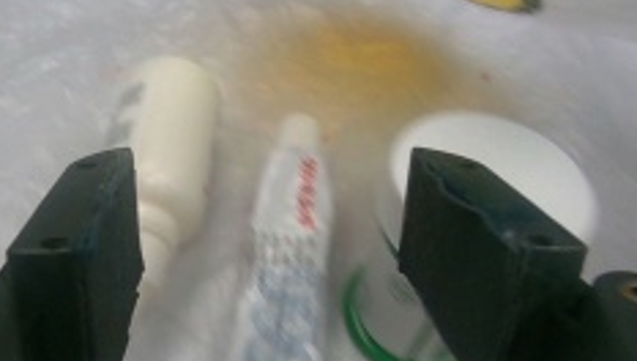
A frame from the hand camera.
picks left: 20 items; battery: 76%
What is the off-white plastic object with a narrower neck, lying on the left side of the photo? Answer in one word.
Bottle

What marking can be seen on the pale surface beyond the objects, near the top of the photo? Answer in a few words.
A blurry yellowish-brown patch

I need the actual distance from the spot at pixel <36, 329> to the white toothpaste tube at <282, 277>, not the on-screen one. Use m. Return JSON.
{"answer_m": 0.082}

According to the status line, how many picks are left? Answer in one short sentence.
There are 20 items left to pick.

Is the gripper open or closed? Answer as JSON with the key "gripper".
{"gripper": "open"}

